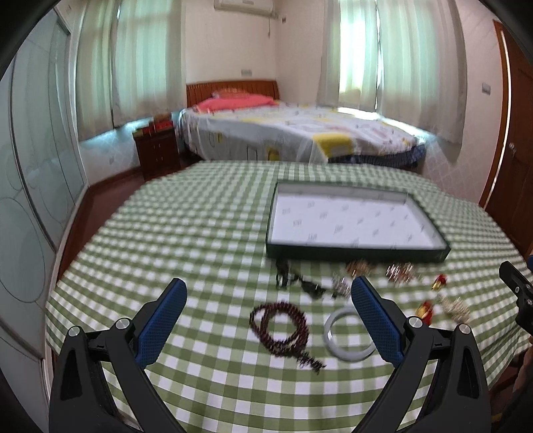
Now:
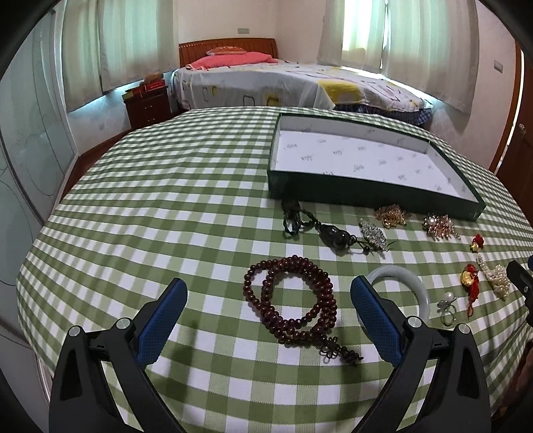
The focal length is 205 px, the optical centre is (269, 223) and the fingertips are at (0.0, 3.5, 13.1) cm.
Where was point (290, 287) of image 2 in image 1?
[279, 320]
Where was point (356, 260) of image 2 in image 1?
[326, 303]
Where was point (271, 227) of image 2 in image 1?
[268, 281]
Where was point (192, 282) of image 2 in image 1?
[214, 318]
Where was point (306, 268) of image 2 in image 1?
[290, 309]
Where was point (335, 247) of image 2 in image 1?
[311, 294]
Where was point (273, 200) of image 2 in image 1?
[270, 259]
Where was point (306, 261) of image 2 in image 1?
[290, 305]
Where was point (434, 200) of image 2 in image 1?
[397, 253]
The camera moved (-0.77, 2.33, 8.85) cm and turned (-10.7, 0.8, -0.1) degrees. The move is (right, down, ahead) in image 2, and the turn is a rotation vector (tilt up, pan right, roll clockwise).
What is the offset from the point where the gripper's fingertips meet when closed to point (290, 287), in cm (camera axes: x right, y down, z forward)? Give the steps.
In image 1: (279, 320)
Lens distortion: small
With the camera's turn undone = (279, 320) rotated by (10.7, -0.8, 0.1) degrees = (275, 276)
Disparity in x = 275 - 290 = -15 px
Pixels from centre = 275 - 269 = 6 px
Depth = (focal length × move right - pixels from centre × move ahead) / disparity = (205 × (-0.77) - 6 × 8.85) / (-15) = (-157.85 - 53.1) / (-15) = -210.95 / (-15) = 14.1 cm
Right of the camera ≈ 1.5 cm
Down from the camera ≈ 4.6 cm
Offset = (right, down, depth) - fingertips = (1.5, 4.6, 14.1) - (0.0, 3.5, 13.1) = (1.5, 1.1, 1.0) cm
Between the fingers? maybe
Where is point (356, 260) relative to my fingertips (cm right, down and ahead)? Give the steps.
In image 1: (326, 303)
Lens distortion: small
With the camera's turn undone = (326, 303) rotated by (10.7, -0.8, 0.1) degrees = (320, 261)
Disparity in x = 320 - 356 = -36 px
Pixels from centre = 320 - 269 = 51 px
Depth = (focal length × move right - pixels from centre × move ahead) / disparity = (205 × (-0.77) - 51 × 8.85) / (-36) = (-157.85 - 451.35) / (-36) = -609.2 / (-36) = 16.9 cm
Right of the camera ≈ 7.8 cm
Down from the camera ≈ 3.3 cm
Offset = (right, down, depth) - fingertips = (7.8, 3.3, 16.9) - (0.0, 3.5, 13.1) = (7.8, -0.2, 3.8) cm
Between the fingers? no
